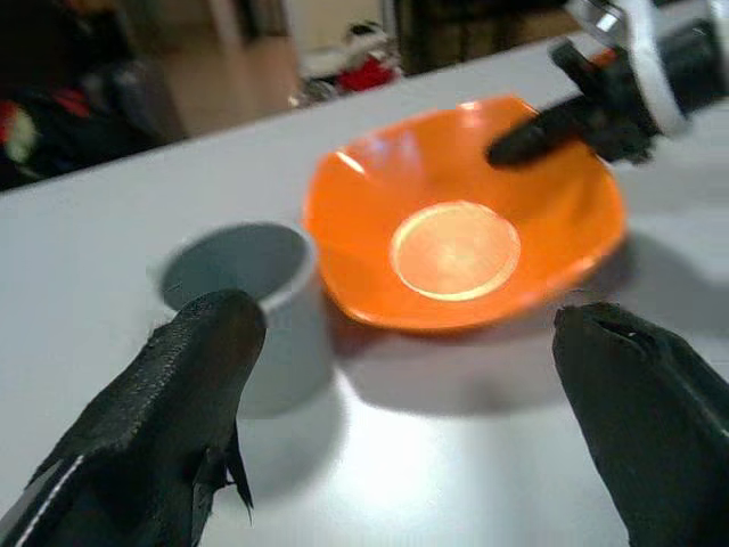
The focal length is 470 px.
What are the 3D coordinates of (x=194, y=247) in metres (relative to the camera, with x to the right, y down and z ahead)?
(-0.094, -0.015, 0.246)

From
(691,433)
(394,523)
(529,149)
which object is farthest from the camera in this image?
(529,149)

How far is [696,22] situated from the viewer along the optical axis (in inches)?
9.10

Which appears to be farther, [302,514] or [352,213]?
[352,213]

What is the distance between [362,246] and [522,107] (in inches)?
5.92

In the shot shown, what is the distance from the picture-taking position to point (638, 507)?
74 millimetres

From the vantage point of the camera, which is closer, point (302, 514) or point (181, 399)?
point (181, 399)

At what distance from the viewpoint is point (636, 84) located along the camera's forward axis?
0.242 metres

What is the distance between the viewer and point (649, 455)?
0.071 m

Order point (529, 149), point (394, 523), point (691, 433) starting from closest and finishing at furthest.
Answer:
point (691, 433)
point (394, 523)
point (529, 149)

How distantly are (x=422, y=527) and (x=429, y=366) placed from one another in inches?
3.42

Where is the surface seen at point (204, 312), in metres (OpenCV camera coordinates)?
(-0.029, 0.006, 0.080)

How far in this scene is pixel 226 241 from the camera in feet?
0.836

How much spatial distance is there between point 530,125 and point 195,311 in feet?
0.914

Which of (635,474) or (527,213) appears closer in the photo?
(635,474)

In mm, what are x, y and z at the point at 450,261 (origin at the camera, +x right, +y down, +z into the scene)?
(55, -10, 328)

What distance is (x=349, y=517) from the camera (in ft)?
0.679

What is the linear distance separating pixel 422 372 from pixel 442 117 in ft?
0.649

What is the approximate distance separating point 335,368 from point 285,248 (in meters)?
0.074

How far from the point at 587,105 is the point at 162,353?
0.277m

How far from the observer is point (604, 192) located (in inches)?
10.38

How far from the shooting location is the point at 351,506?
211mm

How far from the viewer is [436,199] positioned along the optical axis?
1.207 feet
